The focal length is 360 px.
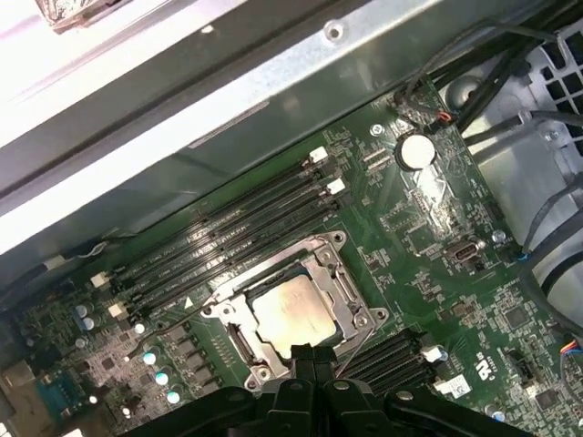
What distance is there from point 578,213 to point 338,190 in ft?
0.382

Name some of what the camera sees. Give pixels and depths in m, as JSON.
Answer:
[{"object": "cpu", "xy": [291, 313], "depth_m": 0.223}, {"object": "motherboard socket", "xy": [338, 273], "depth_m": 0.223}]

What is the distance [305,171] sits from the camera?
0.221m

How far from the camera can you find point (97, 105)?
74 millimetres

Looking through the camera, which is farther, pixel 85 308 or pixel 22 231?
pixel 85 308

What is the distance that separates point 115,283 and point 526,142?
28.2 centimetres

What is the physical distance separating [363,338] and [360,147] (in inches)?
4.72

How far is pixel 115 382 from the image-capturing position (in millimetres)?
235

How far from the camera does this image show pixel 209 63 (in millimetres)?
73

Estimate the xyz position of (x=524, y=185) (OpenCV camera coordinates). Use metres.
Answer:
(0.156, -0.025, 0.239)

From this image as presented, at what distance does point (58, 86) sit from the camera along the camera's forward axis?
0.241 m

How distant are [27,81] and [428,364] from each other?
12.62 inches

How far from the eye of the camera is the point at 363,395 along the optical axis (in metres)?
0.108

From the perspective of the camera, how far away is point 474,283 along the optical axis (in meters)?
0.229

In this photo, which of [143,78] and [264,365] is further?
[264,365]

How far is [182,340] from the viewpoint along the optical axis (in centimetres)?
23.1

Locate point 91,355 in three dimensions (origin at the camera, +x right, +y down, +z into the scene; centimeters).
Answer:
(-13.1, 8.7, 23.4)

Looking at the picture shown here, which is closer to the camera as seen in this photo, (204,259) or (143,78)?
(143,78)
